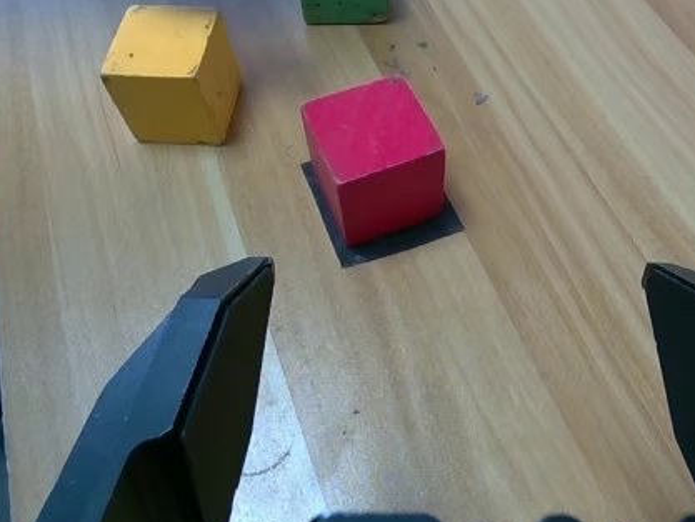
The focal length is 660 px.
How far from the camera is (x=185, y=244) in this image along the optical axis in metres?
0.256

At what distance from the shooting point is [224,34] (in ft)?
0.895

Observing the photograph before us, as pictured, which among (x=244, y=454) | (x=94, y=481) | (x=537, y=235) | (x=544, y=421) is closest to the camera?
(x=94, y=481)

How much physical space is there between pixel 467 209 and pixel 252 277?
0.153 meters

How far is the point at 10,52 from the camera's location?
0.321 m

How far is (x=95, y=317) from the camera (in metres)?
0.243

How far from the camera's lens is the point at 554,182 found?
0.843ft

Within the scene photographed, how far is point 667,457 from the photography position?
19.9 centimetres

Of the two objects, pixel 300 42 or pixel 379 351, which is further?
pixel 300 42

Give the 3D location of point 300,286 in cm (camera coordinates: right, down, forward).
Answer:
(-1.7, 0.9, 24.3)

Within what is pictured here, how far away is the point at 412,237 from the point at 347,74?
9.3cm

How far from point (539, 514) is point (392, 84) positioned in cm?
15.2

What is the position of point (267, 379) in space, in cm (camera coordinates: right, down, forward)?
(-2.6, 4.0, 22.5)

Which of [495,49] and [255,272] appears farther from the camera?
[495,49]

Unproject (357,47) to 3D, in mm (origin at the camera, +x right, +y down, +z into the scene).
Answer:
(5, -99, 305)

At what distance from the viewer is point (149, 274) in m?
0.251

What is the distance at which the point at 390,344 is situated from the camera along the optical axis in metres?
0.228

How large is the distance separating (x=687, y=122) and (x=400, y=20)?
5.47 inches

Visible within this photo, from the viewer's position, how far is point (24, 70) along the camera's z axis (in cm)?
31.4

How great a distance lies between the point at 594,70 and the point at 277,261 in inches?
6.50

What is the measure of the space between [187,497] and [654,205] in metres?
0.219

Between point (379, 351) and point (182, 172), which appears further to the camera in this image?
point (182, 172)

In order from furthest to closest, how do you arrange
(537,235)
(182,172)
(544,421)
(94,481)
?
(182,172) > (537,235) > (544,421) > (94,481)
